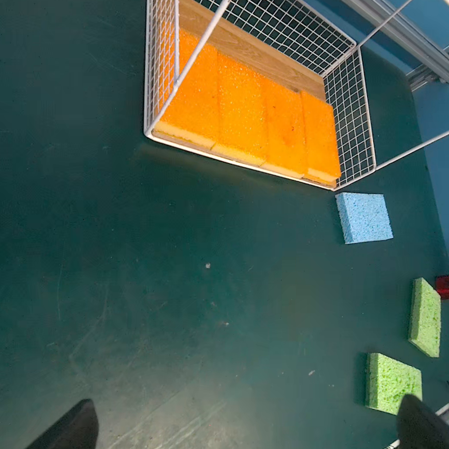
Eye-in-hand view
> Gripper needs to line up with the green sponge near 393,379. Right or left?
Right.
> Is a 20 cm forward movement of the gripper going to undershoot the green sponge near 393,379 with the fingertips? Reply YES or NO.
YES.
> If the robot's other arm moved the orange sponge near 322,152 into line with this gripper, toward which side of the image would it move it?
Left.
